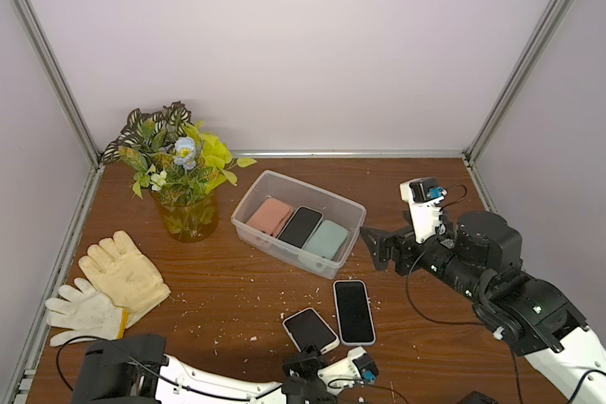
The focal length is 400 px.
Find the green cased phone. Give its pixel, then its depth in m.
(327, 234), 1.036 m
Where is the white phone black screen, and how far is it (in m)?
(352, 302), 0.920 m
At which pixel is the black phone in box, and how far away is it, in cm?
(298, 230), 104.6 cm
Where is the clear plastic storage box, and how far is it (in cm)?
(307, 227), 104.8 cm
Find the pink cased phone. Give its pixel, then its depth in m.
(271, 217), 1.066 m
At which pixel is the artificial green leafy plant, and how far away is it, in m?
(177, 161), 0.870 m
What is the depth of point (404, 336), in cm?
87.9
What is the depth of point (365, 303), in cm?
91.6
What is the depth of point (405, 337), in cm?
87.9
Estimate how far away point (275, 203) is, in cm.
109.8
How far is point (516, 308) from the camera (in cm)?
45.9
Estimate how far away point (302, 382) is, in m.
0.565
